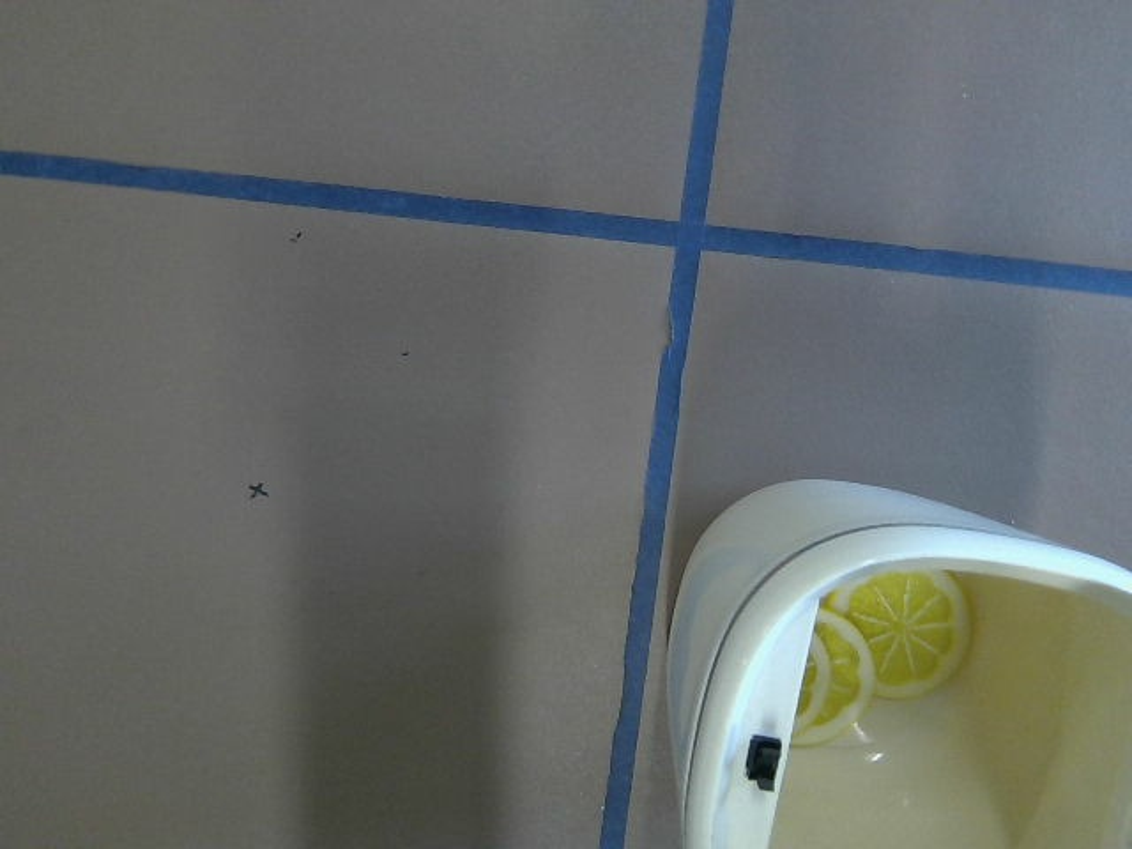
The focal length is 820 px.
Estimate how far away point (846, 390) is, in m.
0.334
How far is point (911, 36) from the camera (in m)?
0.322
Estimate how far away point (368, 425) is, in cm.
34.3
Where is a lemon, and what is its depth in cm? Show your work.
Position in the image: (910, 614)
Opposite edges: (869, 648), (963, 599)
Apparent size = √((963 − 869)² + (648 − 599)²) = 106 px
Real size ≈ 4.2 cm
Distance = focal length × real size ÷ apparent size = 820 × 4.2 ÷ 106 = 32.5 cm
